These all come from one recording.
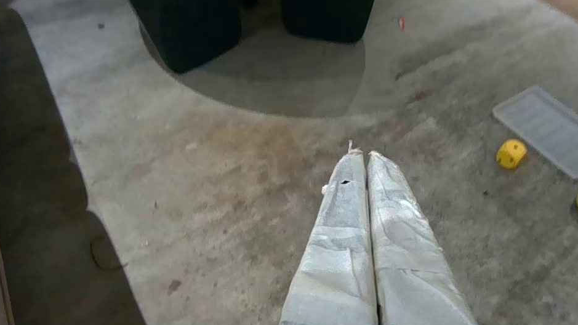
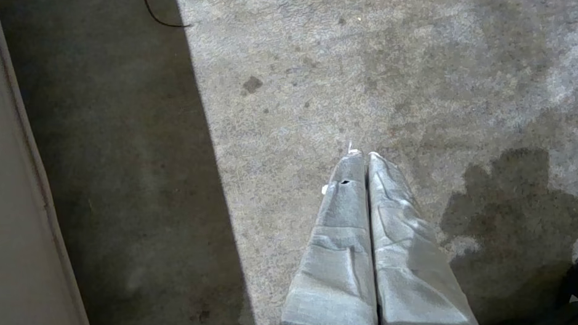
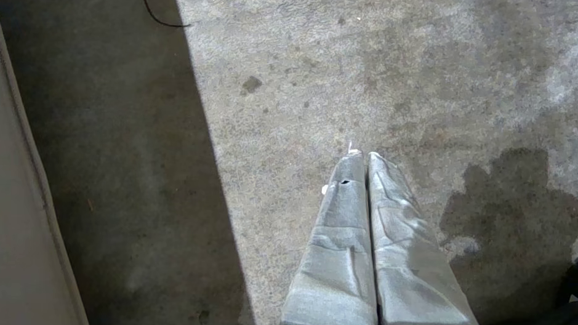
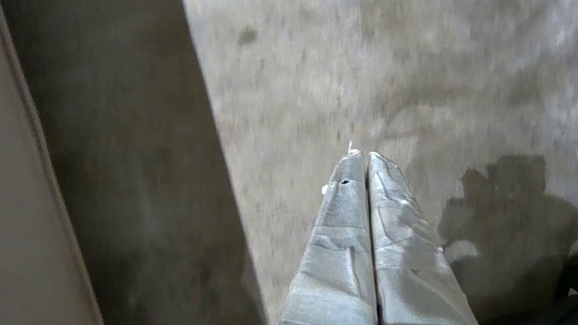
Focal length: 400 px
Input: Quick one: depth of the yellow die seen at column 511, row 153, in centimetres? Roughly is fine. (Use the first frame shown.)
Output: About 86cm from the camera.
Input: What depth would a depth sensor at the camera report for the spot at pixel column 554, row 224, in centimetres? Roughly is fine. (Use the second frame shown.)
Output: I'd say 49cm.
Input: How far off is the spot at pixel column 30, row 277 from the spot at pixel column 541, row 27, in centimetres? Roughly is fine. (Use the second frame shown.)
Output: Looks like 62cm.
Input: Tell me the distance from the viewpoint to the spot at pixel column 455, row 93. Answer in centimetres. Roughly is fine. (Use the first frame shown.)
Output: I'd estimate 106cm.
